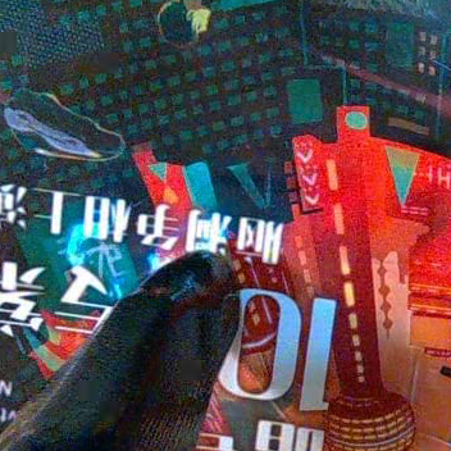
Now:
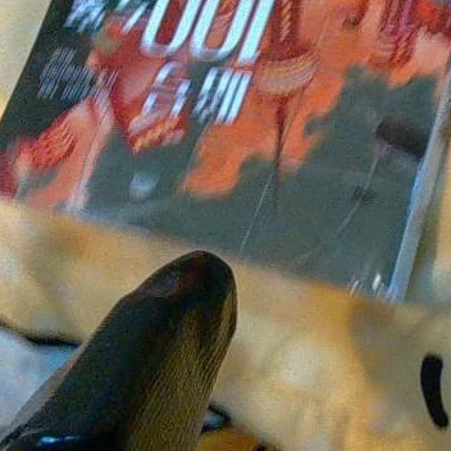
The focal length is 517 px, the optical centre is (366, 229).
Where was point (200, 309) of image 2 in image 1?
on the gripper
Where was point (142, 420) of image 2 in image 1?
on the gripper
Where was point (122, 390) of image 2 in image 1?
on the gripper
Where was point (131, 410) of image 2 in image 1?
on the gripper
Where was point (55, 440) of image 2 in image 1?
on the gripper
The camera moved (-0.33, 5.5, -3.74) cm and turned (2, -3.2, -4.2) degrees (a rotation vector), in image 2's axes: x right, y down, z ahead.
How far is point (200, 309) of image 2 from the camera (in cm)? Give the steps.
Same point in image 1: it moves with the camera, so can't triangulate
Depth ≈ 8.3 cm
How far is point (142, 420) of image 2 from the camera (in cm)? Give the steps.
Same point in image 1: it moves with the camera, so can't triangulate
Depth ≈ 6.2 cm
